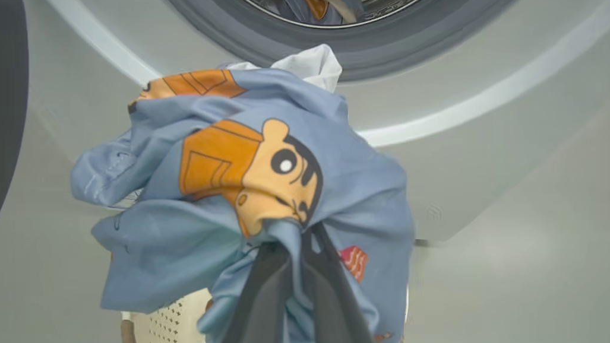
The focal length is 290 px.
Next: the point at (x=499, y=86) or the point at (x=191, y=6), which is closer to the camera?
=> the point at (x=191, y=6)
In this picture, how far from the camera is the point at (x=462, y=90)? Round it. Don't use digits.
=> twenty-nine centimetres
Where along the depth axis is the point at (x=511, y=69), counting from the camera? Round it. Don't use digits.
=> twenty-seven centimetres
